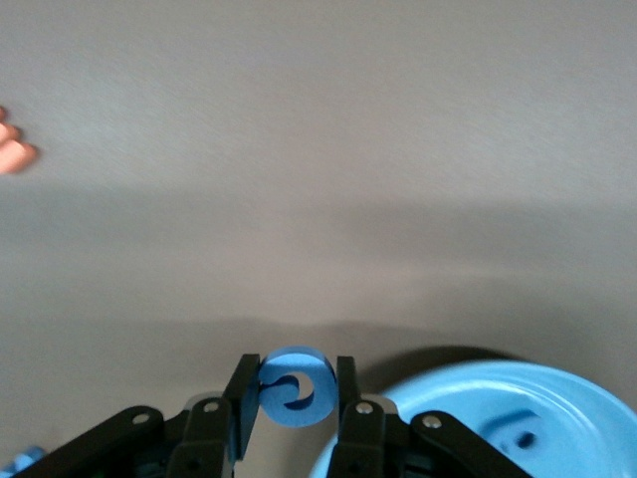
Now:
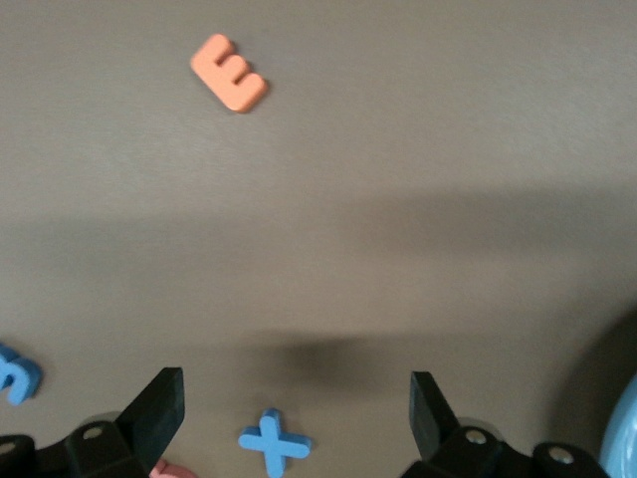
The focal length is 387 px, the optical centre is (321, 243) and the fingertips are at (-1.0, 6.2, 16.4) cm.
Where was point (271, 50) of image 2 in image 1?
[40, 120]
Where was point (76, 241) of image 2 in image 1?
out of view
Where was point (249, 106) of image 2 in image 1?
[13, 169]
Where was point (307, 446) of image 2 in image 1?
out of view
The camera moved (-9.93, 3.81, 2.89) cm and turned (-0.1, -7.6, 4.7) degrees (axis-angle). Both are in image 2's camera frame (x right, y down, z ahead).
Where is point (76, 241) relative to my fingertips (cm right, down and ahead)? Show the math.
Same point in image 1: out of view, so can't triangulate
Estimated depth ~ 20.5 cm
Right of the camera = (x - centre x) * depth / focal length = (76 - 321) * 20.5 / 387 = -13.0 cm
Down from the camera = (y - centre y) * depth / focal length = (241 - 243) * 20.5 / 387 = -0.1 cm
Offset = (right, down, depth) - fingertips = (-13.0, -0.1, 20.5) - (-1.0, 6.2, 16.4) = (-12.0, -6.3, 4.1) cm
Between the fingers? no
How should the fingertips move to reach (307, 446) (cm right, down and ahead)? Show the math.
Same point in image 1: out of view, so can't triangulate
Estimated depth ~ 20.4 cm
Right of the camera = (x - centre x) * depth / focal length = (307 - 321) * 20.4 / 387 = -0.7 cm
Down from the camera = (y - centre y) * depth / focal length = (446 - 243) * 20.4 / 387 = 10.7 cm
Offset = (right, down, depth) - fingertips = (-0.7, 10.7, 20.4) - (-1.0, 6.2, 16.4) = (0.3, 4.5, 4.0) cm
Between the fingers? no
